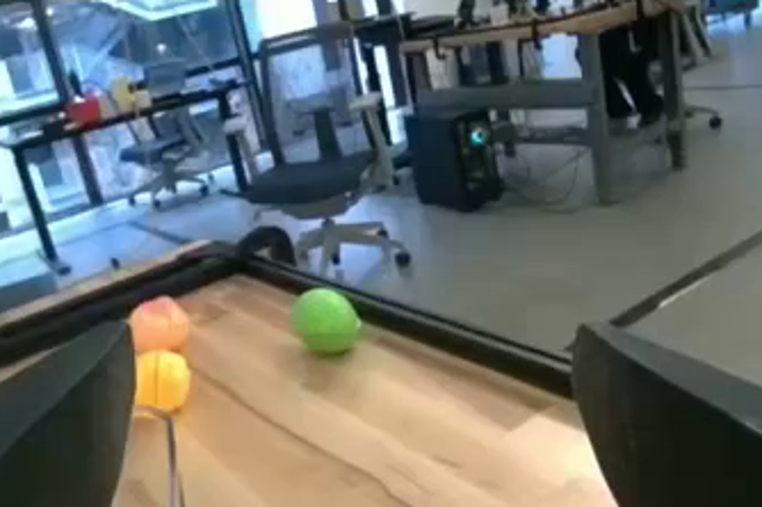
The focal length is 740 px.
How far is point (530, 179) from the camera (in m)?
3.949
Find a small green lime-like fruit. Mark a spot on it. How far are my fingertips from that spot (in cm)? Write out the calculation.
Where the fingertips would meet: pixel (378, 356), depth ≈ 10.9 cm
Small green lime-like fruit: pixel (325, 318), depth ≈ 56.6 cm
Forward = object depth - fingertip depth = 56.6 - 10.9 = 45.7 cm
Right of the fingertips ≈ 0.3 cm
Down from the fingertips ≈ 4.9 cm
Distance = √(forward² + right² + down²) = √(45.7² + 0.3² + 4.9²) = 46.0 cm
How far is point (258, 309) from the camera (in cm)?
71.4
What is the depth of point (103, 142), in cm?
381.3
